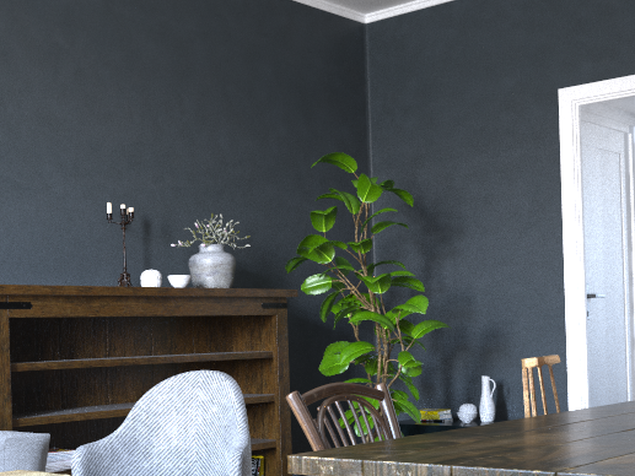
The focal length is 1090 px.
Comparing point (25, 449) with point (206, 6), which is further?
point (206, 6)

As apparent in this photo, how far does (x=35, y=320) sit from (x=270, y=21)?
8.17 ft

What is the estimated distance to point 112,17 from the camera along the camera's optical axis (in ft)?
18.3

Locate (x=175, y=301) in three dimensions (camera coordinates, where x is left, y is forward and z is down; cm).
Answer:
(68, 517, 30)

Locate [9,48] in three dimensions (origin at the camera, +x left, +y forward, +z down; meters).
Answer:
(1.42, 5.08, -0.87)

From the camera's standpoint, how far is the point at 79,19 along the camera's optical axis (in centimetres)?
542

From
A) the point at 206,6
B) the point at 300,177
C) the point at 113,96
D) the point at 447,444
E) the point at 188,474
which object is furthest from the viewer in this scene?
the point at 300,177

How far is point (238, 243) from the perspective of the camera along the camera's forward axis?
6.17 meters

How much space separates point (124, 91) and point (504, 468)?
4408mm

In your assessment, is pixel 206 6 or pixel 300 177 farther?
pixel 300 177

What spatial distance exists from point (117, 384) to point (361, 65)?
2925 millimetres

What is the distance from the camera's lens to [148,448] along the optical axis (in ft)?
12.2

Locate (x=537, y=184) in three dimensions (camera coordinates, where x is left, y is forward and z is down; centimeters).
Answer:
(-127, 643, -30)

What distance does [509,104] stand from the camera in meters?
6.58

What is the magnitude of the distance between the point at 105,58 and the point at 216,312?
4.57 ft

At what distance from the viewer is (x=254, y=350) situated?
5.88 meters

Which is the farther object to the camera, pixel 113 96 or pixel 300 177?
pixel 300 177

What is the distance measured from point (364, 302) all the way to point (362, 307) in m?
0.04

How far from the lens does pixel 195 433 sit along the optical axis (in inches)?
147

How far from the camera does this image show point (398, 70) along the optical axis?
7098 mm

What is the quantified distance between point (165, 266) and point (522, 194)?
2183 millimetres

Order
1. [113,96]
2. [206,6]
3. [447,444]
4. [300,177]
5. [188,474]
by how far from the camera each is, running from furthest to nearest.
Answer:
[300,177]
[206,6]
[113,96]
[188,474]
[447,444]

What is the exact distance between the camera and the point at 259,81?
642 centimetres
